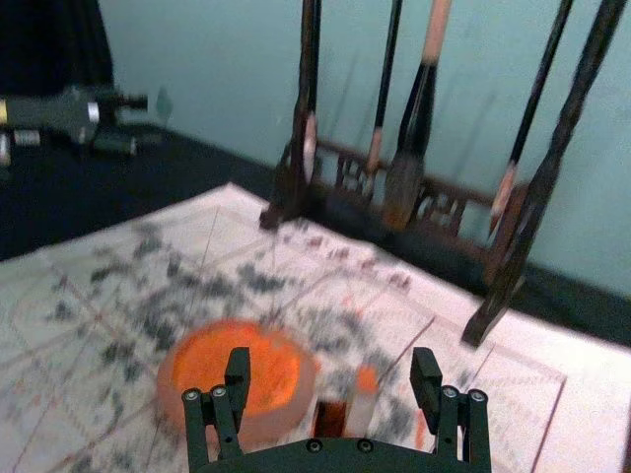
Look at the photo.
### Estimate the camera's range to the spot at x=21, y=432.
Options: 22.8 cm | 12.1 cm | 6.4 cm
22.8 cm

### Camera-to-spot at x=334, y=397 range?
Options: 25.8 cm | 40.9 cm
25.8 cm

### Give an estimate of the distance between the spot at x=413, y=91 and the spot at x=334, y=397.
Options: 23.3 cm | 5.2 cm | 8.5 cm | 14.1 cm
23.3 cm

